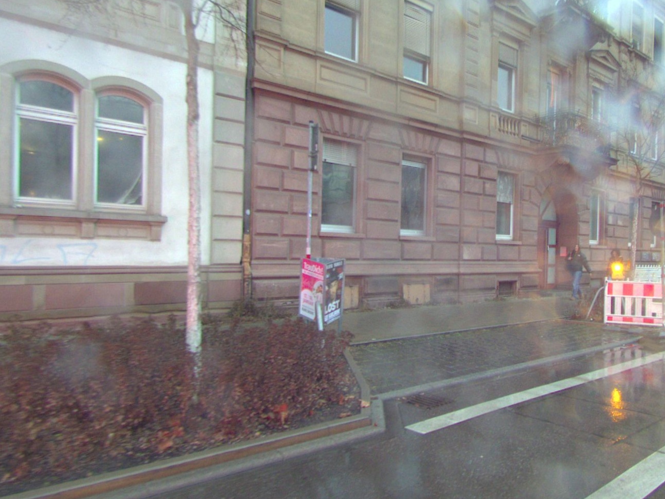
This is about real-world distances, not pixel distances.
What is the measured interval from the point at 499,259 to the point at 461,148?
128 inches

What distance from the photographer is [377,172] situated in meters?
11.5

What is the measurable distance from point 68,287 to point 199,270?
6.69ft

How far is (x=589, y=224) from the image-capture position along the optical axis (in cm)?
1703

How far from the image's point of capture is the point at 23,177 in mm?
8023

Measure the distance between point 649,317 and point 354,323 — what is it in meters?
6.41

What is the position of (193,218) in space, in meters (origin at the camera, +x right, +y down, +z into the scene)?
(-2.45, -0.54, 9.31)

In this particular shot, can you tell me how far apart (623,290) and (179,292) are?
9.03 metres

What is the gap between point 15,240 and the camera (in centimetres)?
781

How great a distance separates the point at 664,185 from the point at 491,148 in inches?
474

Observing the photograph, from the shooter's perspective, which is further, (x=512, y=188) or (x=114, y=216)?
(x=512, y=188)

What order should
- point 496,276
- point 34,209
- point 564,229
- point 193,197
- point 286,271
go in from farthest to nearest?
point 564,229 → point 496,276 → point 286,271 → point 193,197 → point 34,209

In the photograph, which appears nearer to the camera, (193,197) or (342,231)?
(193,197)

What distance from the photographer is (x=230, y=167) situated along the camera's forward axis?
378 inches

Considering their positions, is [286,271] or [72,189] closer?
[72,189]

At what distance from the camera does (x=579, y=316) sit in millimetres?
11176

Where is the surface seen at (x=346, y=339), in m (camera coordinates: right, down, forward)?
(0.24, 1.34, 7.96)

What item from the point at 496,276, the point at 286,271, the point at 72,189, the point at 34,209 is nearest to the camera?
the point at 34,209

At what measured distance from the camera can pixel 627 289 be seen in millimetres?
10534

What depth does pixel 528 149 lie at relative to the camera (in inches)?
580

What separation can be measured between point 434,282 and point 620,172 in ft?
34.0

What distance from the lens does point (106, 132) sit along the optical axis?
8642mm

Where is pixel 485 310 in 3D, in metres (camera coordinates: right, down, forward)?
(3.55, 1.37, 11.57)
